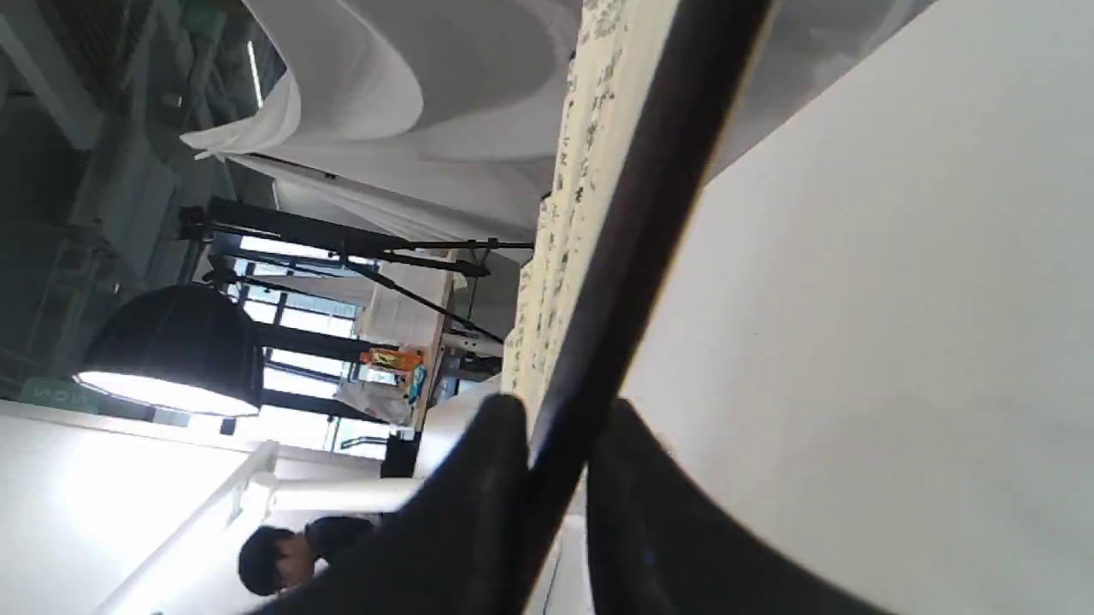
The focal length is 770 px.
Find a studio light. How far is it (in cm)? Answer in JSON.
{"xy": [162, 350], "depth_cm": 328.9}
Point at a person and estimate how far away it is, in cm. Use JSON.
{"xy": [282, 556], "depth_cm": 241.0}
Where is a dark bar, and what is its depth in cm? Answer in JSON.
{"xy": [633, 213], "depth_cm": 9.0}
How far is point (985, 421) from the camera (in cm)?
32.5
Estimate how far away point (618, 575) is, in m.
0.084
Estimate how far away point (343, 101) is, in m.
2.179
